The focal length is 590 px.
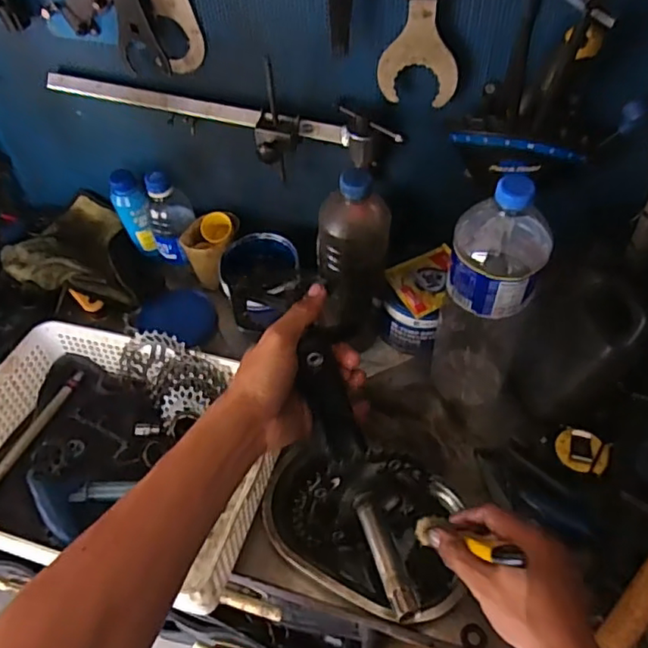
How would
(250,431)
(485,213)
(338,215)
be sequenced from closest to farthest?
1. (250,431)
2. (485,213)
3. (338,215)

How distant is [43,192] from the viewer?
873mm

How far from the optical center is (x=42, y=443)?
67.0 cm

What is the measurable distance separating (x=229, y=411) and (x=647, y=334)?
462 mm

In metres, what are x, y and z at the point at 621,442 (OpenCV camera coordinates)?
(0.328, 0.130, 0.647)

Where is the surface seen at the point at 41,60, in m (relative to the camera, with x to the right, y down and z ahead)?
(-0.334, -0.311, 0.695)

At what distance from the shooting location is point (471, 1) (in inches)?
20.40

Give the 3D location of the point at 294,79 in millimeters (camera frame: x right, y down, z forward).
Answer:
(-31, -255, 614)

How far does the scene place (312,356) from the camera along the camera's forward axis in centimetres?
47.8

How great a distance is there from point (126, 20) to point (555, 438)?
635mm

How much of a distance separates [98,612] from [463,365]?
50.7 cm

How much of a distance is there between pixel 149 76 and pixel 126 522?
0.505 m

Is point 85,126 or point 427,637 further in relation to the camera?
point 85,126

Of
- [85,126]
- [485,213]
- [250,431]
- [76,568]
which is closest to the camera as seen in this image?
[76,568]

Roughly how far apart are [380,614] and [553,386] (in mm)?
293

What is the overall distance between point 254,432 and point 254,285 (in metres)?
0.359

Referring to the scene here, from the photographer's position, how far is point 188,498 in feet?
1.328

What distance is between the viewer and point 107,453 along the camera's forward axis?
652 millimetres

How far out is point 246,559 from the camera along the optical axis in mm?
585

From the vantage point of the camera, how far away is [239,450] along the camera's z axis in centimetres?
44.6

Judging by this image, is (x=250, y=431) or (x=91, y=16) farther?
(x=91, y=16)

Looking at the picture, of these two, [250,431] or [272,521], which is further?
[272,521]

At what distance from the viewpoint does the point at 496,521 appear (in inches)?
19.76
